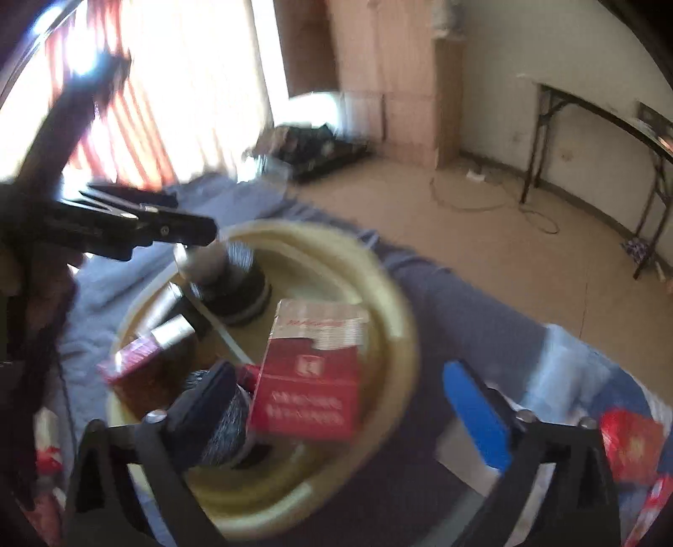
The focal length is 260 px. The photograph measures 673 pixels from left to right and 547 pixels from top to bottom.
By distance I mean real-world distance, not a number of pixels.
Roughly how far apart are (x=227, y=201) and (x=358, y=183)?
1009 mm

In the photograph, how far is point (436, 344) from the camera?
0.21 metres

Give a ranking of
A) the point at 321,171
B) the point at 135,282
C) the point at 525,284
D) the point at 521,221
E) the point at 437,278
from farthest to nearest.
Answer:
the point at 321,171, the point at 521,221, the point at 525,284, the point at 135,282, the point at 437,278

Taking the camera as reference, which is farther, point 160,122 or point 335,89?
point 335,89

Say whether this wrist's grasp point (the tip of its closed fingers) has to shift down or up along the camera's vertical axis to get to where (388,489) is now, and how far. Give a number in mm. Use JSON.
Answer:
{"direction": "down", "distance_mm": 111}

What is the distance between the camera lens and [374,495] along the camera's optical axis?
0.14m

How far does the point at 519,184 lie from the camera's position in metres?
1.24

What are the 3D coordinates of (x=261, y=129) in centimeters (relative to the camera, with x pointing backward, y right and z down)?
(-142.4, -52.7, -100.0)

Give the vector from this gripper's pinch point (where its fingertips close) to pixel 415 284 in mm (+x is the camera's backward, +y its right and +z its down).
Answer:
(-128, 73, -35)

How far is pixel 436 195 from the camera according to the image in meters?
1.19

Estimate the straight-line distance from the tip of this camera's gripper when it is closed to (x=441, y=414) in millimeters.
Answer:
111

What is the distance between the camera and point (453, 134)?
53.02 inches

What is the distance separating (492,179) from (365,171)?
788 mm

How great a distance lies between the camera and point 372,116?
1397 millimetres

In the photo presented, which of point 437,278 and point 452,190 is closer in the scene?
point 437,278

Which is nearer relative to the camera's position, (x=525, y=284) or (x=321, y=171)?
(x=525, y=284)

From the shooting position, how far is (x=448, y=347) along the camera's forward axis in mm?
208

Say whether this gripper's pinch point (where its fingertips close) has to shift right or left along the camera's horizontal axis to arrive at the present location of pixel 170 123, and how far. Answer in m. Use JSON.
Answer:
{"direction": "left", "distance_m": 0.906}

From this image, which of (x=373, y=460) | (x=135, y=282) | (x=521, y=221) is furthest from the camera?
(x=521, y=221)

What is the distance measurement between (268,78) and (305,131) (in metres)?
0.49

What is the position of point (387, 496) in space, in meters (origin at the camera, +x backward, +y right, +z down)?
(-0.136, 0.032, 0.151)

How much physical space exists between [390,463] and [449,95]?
1.65 metres

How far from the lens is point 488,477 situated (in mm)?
124

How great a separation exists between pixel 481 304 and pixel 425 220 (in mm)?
903

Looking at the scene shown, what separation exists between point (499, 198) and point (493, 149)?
50.2 cm

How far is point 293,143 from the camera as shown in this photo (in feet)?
4.52

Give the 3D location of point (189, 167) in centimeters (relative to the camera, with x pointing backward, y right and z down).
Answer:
(-117.6, -86.5, -65.2)
